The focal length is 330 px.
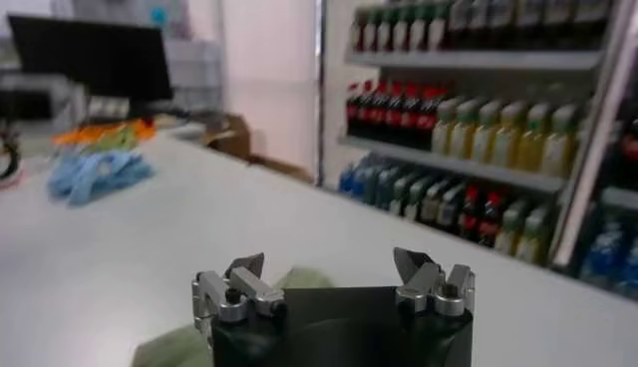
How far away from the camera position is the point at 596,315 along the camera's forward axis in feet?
1.123

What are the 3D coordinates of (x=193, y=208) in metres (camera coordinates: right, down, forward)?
(-0.217, 0.036, 0.556)

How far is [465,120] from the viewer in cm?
90.9

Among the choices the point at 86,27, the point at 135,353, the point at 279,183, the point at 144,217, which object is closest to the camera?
the point at 135,353

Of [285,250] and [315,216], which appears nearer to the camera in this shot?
[285,250]

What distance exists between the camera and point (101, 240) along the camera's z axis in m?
0.466

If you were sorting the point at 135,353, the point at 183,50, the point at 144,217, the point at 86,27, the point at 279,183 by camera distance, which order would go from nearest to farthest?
the point at 135,353 → the point at 144,217 → the point at 279,183 → the point at 86,27 → the point at 183,50

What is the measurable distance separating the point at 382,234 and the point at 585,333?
0.814 ft

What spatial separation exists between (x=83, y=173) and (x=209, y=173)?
8.77 inches

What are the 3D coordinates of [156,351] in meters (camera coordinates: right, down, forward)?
(-0.149, 0.147, 0.294)

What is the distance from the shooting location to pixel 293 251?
445mm

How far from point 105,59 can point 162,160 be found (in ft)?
3.057

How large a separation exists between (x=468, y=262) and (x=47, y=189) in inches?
29.13

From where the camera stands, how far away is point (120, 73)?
141.9cm

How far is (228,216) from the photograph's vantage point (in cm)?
53.2

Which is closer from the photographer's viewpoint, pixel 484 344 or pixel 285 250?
pixel 484 344

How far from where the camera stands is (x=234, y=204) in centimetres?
56.9

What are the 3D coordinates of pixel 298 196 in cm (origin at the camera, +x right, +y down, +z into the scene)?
(-4.3, 1.7, 59.8)

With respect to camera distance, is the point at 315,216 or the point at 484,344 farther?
the point at 315,216

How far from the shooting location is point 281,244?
18.12 inches

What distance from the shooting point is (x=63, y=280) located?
387 millimetres

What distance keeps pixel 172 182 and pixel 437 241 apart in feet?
1.660

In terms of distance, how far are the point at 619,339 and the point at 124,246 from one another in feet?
1.903
